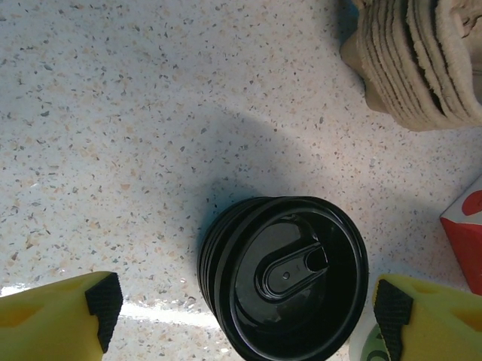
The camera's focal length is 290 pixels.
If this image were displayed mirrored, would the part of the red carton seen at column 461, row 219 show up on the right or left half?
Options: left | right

left

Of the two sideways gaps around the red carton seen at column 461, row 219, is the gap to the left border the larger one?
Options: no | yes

yes

